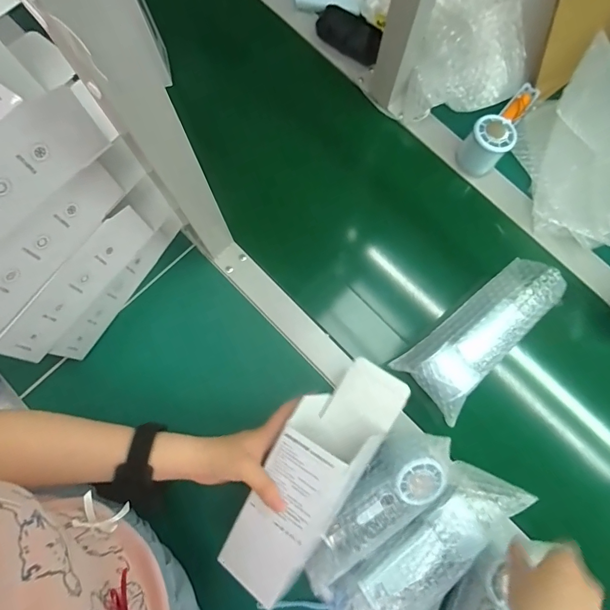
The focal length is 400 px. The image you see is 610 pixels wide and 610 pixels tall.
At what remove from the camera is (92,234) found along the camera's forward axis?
40.9 cm

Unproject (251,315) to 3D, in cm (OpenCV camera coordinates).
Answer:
(-7.3, 1.5, 54.2)

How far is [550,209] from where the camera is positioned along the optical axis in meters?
0.53

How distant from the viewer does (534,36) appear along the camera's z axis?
0.56 metres

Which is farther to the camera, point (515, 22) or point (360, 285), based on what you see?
point (360, 285)

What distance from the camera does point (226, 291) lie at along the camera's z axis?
0.55 metres

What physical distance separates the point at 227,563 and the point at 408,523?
0.20 m

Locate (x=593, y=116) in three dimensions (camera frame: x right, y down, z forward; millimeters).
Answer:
(379, -248, 526)

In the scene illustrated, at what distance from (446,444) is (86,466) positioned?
35.3 centimetres

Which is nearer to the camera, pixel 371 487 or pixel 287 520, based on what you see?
pixel 287 520

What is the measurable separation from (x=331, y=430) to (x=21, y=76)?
0.44m

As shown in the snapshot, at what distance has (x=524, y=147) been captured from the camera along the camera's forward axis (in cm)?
57.2

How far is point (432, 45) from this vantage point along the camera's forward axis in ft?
1.76

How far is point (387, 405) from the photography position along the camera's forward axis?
17.00 inches

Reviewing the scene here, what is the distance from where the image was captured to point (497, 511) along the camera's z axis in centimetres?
43.1

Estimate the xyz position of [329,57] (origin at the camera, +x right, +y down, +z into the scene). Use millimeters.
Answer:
(39, -389, 627)

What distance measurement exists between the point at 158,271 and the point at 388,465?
1.253 feet

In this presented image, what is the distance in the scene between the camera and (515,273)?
1.598 ft

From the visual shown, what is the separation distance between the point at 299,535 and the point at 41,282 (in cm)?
35.1

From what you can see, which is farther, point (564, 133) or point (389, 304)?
point (389, 304)

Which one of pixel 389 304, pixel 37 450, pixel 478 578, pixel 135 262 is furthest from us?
pixel 389 304

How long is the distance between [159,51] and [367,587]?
73.0 cm

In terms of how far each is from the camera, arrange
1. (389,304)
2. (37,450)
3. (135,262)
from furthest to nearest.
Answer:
(389,304)
(135,262)
(37,450)
